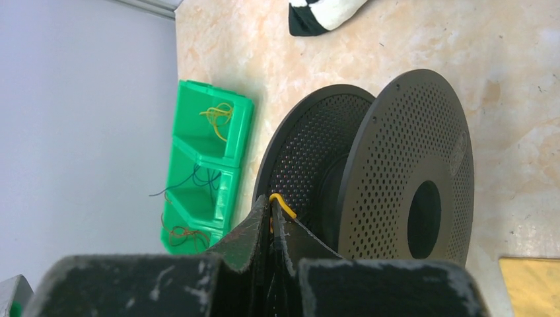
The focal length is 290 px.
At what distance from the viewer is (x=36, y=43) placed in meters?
0.621

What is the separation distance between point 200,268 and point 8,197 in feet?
2.496

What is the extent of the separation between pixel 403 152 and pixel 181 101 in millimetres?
494

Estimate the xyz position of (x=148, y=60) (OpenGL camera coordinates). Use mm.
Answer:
(-360, 273, -775)

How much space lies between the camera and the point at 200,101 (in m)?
0.567

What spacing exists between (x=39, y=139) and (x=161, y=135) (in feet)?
0.850

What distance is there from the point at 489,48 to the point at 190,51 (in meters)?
0.641

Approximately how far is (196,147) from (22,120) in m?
0.399

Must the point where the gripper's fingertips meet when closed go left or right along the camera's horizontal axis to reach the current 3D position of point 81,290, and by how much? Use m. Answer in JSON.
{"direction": "left", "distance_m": 0.018}

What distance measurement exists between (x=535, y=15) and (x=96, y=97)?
2.610ft

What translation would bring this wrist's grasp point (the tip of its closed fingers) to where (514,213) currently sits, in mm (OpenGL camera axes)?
(199, -24, -86)

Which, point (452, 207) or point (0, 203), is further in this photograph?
point (0, 203)

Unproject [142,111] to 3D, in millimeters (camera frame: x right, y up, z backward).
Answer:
(-364, 130, -753)

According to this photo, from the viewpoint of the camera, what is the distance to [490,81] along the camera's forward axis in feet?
0.810

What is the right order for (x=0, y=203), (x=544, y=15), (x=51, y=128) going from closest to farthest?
(x=544, y=15), (x=0, y=203), (x=51, y=128)

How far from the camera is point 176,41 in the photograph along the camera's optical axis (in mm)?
771

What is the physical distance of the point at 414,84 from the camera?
16.5cm

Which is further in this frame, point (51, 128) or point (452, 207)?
point (51, 128)

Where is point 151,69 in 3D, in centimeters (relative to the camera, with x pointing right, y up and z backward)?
(-35.3, 24.9, -78.0)

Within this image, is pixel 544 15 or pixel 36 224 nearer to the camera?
pixel 544 15

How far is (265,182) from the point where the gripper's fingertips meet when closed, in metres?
0.013

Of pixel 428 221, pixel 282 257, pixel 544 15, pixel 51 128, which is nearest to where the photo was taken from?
pixel 282 257

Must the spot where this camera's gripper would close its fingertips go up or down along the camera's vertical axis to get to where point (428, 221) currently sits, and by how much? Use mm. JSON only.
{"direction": "down", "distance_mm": 19}

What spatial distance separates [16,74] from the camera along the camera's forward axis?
1.949 ft

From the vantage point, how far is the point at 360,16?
34.4 cm

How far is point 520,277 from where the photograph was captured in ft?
0.756

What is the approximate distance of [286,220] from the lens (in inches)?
4.09
